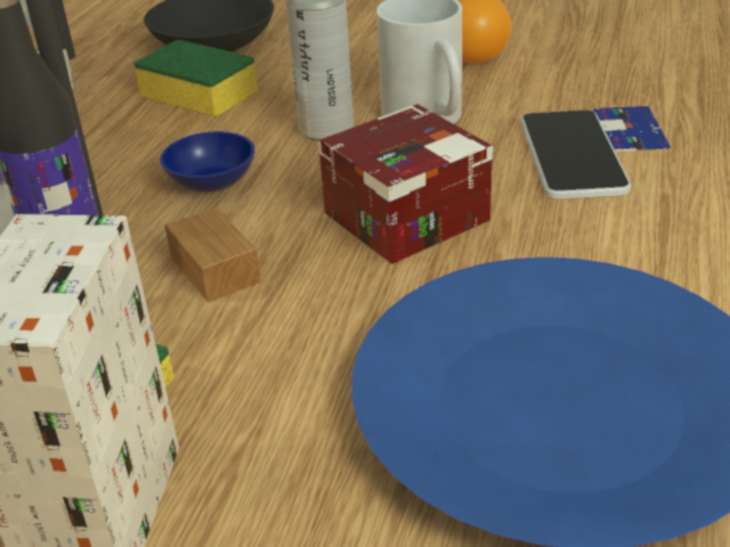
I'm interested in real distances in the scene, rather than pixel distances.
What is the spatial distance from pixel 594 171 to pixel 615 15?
1.263ft

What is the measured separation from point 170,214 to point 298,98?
17.2 centimetres

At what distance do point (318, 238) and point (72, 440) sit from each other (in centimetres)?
36.3

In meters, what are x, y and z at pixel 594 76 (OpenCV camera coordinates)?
(0.237, -0.203, 1.005)

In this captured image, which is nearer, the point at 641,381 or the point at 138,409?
the point at 138,409

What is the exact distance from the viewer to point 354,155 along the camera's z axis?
750mm

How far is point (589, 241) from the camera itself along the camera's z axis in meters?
0.76

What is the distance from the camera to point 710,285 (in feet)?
2.33

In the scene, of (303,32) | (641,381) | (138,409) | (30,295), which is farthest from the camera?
(303,32)

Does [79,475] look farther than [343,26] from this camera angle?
No

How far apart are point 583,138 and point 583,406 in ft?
1.14

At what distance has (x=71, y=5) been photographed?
1261 millimetres

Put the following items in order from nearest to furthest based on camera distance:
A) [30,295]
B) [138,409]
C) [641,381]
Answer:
[30,295], [138,409], [641,381]

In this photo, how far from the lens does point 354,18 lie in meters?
1.17

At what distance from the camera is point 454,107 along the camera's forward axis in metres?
0.88

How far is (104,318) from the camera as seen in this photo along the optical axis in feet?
1.56

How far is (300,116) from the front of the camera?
915 millimetres

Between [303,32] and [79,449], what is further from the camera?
[303,32]

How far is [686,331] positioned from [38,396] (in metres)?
0.42

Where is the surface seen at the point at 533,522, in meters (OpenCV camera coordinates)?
(0.090, 0.133, 0.520)

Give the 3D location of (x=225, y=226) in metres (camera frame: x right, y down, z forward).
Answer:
(-0.107, -0.036, 0.748)

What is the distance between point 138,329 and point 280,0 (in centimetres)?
80.4

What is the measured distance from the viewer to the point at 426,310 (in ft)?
2.21
